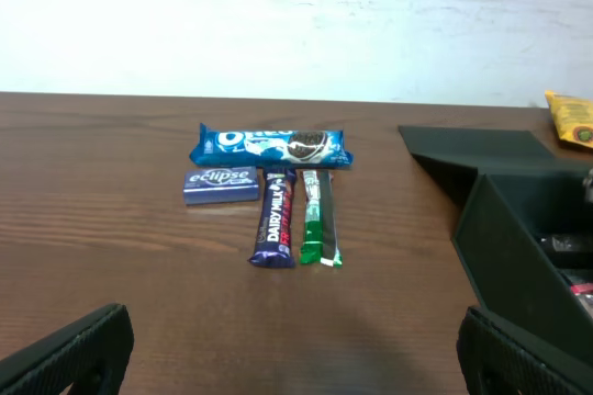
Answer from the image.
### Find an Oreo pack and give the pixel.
(270, 144)

